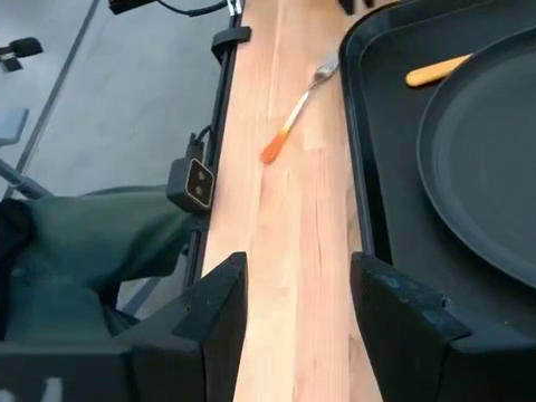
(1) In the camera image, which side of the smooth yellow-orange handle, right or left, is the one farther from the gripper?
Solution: Right.
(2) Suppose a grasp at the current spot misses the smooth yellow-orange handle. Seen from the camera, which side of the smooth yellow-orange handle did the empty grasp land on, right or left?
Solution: Left.
